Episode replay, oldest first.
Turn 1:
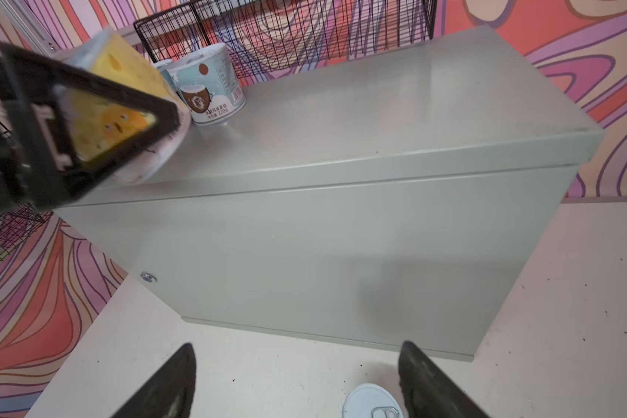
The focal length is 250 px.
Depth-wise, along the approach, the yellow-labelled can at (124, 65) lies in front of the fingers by 11 centimeters.
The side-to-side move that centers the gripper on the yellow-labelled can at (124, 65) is 10 centimeters to the left.
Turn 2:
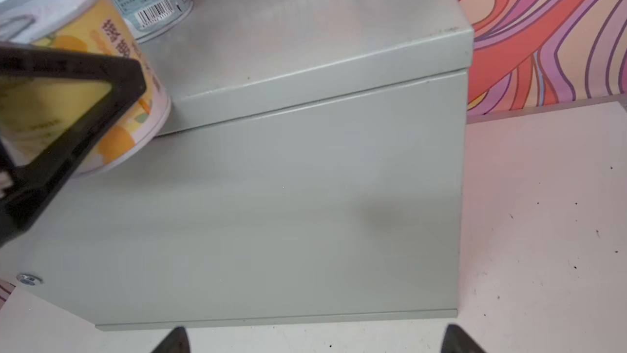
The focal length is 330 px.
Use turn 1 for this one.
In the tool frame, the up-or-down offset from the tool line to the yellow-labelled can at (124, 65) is 9 centimeters up.
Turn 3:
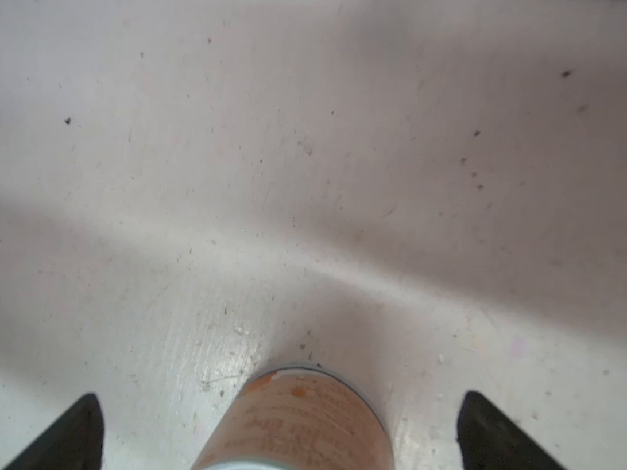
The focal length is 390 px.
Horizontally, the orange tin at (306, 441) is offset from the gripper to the right.
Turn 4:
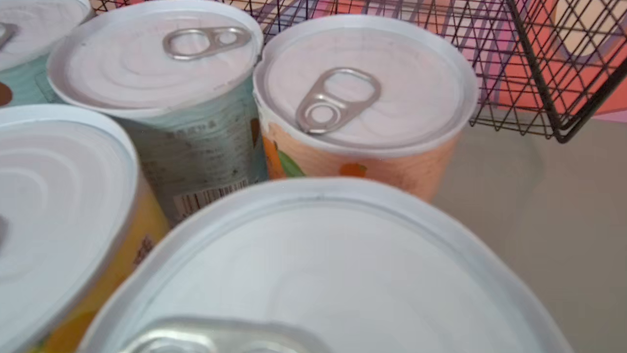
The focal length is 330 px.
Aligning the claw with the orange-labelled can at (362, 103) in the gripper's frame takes 2 centimeters to the right and 5 centimeters up.
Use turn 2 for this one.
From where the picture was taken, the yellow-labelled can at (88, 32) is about 15 centimeters away.
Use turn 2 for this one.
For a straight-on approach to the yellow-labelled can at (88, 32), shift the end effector 10 centimeters to the left and 7 centimeters up.
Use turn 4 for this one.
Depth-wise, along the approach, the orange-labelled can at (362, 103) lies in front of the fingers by 4 centimeters.
